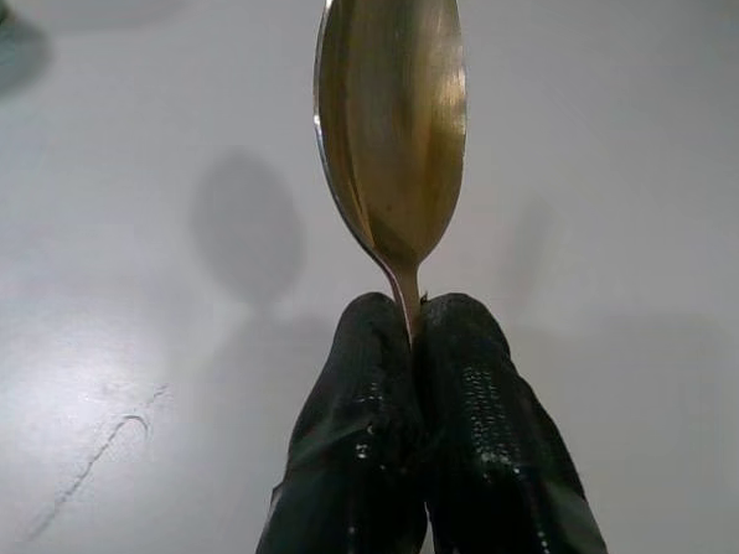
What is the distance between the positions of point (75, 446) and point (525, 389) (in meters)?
0.119

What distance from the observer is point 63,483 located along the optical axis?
0.126 metres

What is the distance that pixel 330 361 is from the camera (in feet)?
0.257

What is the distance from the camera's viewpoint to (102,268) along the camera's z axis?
0.161 m

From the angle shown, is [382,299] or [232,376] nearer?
[382,299]

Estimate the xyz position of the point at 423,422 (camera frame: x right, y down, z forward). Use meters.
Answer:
(0.007, 0.019, 0.067)

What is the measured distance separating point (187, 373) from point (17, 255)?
0.067 meters

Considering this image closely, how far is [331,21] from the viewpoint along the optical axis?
0.097 metres

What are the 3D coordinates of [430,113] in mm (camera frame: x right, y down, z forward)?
(14, -36, 112)

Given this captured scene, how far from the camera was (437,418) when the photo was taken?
0.067 m

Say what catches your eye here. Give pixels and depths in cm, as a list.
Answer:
- gold spoon (391, 124): 10.6 cm

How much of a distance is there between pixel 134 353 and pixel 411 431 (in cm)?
11.2

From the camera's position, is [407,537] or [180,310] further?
[180,310]

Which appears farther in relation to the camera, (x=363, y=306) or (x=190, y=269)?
(x=190, y=269)

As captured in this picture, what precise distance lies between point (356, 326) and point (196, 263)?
0.101m

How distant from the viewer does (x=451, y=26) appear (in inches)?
4.48

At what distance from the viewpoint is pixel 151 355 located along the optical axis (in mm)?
148

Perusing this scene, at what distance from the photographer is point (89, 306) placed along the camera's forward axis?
153 millimetres
